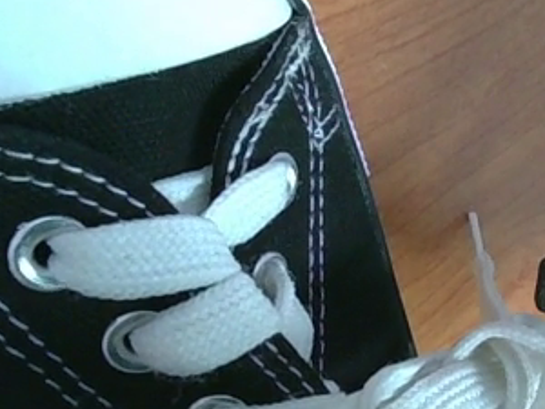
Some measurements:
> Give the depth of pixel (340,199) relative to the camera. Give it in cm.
13.2
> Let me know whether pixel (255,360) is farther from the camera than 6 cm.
Yes.
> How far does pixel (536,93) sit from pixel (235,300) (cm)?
15.8
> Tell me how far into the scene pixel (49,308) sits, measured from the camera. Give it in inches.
3.6
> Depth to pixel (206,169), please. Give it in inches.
4.2
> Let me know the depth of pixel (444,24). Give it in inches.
7.6
